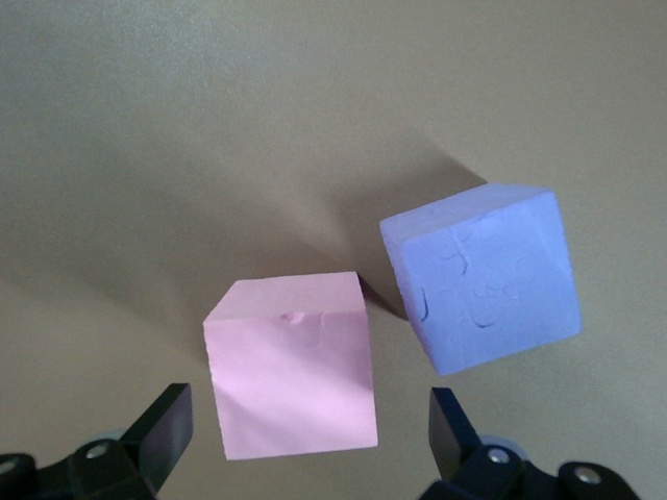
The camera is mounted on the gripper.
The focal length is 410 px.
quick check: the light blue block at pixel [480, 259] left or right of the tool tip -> right
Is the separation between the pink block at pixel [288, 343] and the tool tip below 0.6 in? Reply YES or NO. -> NO
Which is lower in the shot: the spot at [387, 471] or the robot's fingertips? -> the spot at [387, 471]
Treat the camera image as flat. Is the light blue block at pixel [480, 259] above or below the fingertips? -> above
